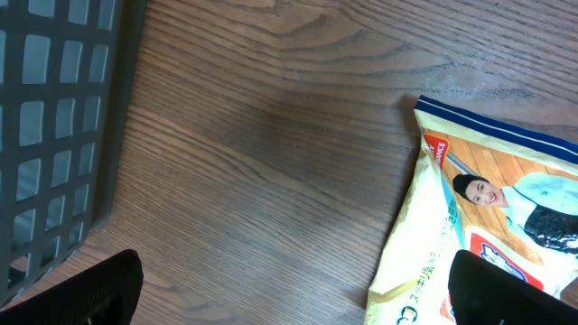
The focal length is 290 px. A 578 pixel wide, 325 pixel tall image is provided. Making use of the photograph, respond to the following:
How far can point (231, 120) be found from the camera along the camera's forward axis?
0.245 m

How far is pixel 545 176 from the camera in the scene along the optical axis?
0.614ft

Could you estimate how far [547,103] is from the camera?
19.2 centimetres

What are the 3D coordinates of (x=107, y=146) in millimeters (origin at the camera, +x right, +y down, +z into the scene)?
(-157, -14, 249)

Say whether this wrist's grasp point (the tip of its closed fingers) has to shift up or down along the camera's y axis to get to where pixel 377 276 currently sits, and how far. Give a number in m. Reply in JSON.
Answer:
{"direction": "down", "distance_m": 0.061}

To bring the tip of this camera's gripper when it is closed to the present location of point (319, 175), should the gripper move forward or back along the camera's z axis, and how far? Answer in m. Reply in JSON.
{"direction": "forward", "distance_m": 0.143}

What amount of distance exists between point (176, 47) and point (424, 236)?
249 millimetres

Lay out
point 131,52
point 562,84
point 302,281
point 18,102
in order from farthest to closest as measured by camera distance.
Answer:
1. point 302,281
2. point 131,52
3. point 562,84
4. point 18,102

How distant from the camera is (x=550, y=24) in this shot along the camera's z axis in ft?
0.600

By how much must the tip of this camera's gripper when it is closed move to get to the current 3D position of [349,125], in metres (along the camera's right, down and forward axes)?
(0.046, -0.063, 0.129)

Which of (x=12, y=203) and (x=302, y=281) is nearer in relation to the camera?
(x=12, y=203)

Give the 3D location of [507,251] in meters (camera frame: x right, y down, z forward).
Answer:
(0.142, 0.058, 0.190)

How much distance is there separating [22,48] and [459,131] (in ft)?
0.849

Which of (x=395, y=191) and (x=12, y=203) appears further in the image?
(x=395, y=191)

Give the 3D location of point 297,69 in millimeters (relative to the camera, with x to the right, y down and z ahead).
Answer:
(5, -72, 223)

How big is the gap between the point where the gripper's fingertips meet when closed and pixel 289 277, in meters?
0.185

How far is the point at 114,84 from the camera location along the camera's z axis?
0.228m

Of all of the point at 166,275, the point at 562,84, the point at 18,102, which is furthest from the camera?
the point at 166,275

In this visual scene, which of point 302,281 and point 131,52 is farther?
point 302,281

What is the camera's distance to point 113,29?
0.661 ft

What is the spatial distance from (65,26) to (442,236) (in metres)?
0.281

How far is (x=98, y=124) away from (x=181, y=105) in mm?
64

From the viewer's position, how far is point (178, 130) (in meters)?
0.257

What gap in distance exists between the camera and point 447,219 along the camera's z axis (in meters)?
0.219

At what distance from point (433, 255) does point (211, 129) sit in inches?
8.19

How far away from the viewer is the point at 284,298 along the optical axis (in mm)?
273

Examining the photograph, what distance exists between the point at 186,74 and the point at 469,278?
0.779 feet
